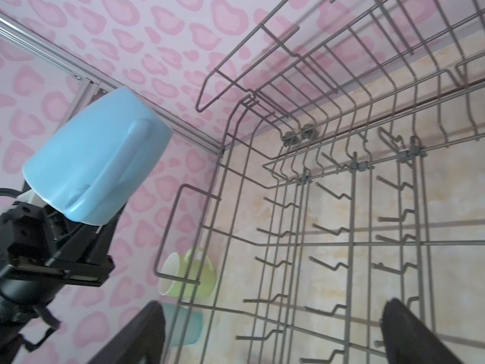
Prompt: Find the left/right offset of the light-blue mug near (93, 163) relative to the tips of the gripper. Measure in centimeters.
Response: left 14.1

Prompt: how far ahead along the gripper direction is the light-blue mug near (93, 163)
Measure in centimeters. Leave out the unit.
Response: 13.0

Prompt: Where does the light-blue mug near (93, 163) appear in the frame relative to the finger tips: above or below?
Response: above

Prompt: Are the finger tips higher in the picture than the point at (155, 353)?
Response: yes

